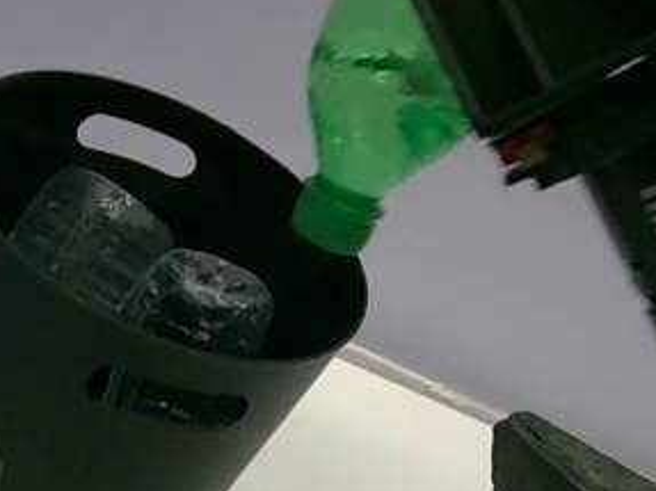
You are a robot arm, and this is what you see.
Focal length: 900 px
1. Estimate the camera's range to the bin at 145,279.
Approx. 40 centimeters.
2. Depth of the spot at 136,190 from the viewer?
Approx. 48 centimeters.
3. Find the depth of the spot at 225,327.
Approx. 39 centimeters.
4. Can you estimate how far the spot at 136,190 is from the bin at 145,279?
Approx. 10 centimeters.
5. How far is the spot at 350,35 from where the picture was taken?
Approx. 31 centimeters.
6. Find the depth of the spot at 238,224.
Approx. 48 centimeters.
